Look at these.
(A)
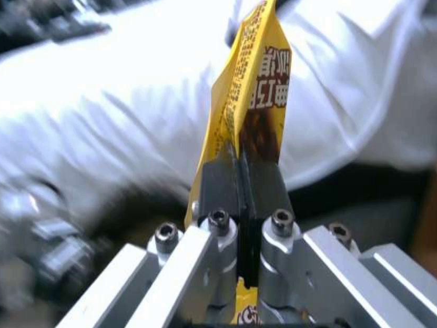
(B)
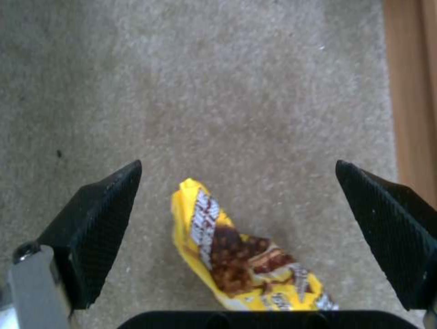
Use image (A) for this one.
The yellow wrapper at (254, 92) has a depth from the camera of 0.126 meters.
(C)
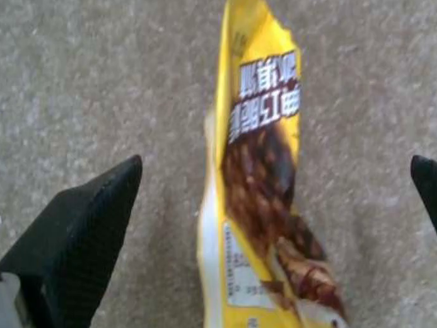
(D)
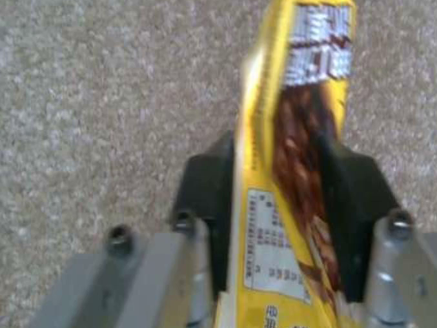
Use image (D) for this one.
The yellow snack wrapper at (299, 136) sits 0.114 meters from the camera.
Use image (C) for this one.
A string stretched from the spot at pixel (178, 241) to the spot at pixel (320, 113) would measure 0.100 meters.
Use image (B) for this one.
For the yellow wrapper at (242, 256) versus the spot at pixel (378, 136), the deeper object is the spot at pixel (378, 136).
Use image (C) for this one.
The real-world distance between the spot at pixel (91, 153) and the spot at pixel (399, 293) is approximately 0.187 meters.
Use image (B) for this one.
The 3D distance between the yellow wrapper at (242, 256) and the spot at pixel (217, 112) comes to 0.115 meters.
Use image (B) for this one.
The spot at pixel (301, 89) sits 0.277 meters from the camera.
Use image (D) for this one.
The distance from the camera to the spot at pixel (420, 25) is 0.169 meters.
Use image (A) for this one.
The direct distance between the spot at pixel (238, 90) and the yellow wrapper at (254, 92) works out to 0.009 meters.
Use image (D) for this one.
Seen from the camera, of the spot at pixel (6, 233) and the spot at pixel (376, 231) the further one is the spot at pixel (6, 233).
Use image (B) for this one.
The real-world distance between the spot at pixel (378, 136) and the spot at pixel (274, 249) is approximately 0.204 meters.
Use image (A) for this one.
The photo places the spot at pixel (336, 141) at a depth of 0.448 meters.
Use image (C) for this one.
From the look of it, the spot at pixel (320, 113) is 0.181 meters from the camera.
